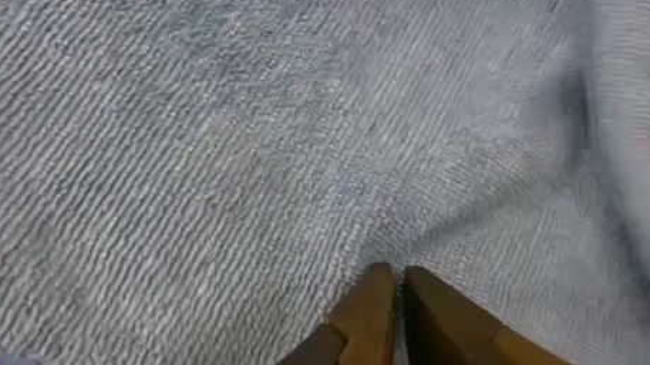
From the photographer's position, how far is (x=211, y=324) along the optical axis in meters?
0.091

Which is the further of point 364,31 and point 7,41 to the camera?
point 364,31

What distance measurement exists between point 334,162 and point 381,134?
15 mm

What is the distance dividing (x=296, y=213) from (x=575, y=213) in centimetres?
8.0

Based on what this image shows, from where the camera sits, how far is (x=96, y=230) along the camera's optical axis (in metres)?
0.091

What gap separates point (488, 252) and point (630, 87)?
70 millimetres

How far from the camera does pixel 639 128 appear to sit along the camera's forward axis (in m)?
0.128

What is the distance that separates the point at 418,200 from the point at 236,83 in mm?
49

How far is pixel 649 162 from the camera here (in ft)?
0.413

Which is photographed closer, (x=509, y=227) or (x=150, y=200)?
(x=150, y=200)

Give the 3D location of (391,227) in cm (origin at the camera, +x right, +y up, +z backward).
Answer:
(1.5, -1.0, -10.4)

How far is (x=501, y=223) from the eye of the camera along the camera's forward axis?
0.115 m

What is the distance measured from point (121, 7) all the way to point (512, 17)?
0.331 feet

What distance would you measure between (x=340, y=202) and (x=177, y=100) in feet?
0.134

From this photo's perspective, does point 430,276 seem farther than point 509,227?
No

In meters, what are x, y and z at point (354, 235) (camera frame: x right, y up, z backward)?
(0.007, -0.012, -0.101)

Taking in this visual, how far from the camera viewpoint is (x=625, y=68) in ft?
0.430

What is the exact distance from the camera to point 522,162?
0.394 feet

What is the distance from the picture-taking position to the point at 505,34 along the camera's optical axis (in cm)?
12.8

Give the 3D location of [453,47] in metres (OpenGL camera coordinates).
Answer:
(0.034, 0.036, -0.123)

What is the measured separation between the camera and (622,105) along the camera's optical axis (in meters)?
0.129
